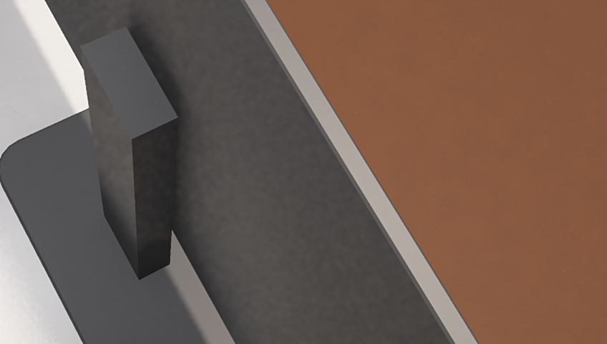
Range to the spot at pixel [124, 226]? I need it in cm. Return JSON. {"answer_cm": 68.3}
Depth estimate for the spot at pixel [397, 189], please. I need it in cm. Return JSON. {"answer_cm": 180.9}
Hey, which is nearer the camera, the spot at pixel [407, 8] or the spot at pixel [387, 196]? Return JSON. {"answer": "spot at pixel [387, 196]"}
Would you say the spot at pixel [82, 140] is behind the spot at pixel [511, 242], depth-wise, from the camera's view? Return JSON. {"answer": false}
